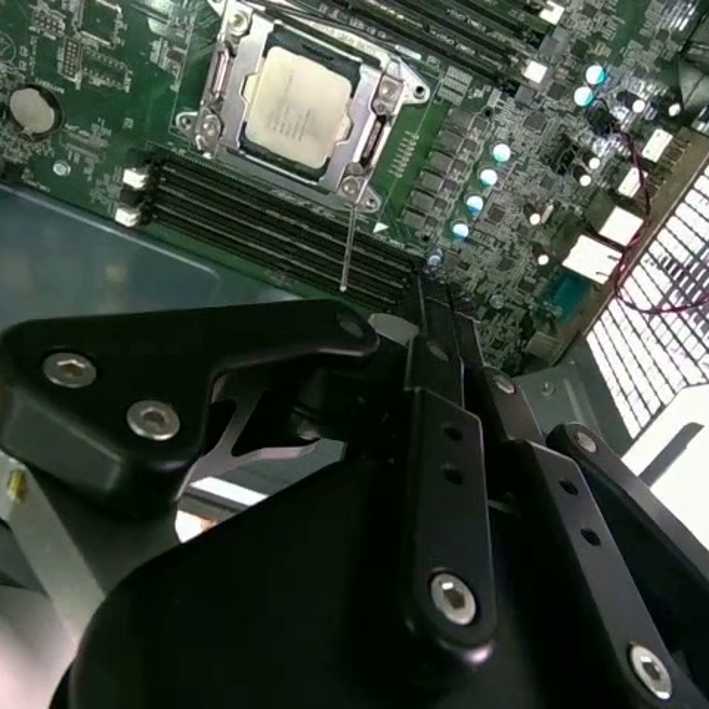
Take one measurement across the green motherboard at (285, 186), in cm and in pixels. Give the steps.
True span ≈ 28.6 cm
Edge pixels: (30, 186), (613, 186)
Apparent span = 613 − 30 = 583 px
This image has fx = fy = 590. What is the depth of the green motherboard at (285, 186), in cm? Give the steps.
Distance = focal length × true span / apparent span = 590 × 28.6 / 583 = 28.9 cm
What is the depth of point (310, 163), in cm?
27.1
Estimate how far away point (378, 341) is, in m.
0.121
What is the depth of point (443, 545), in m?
0.068
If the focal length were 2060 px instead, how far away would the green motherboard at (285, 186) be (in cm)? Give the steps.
Distance = focal length × true span / apparent span = 2060 × 28.6 / 583 = 101.1 cm
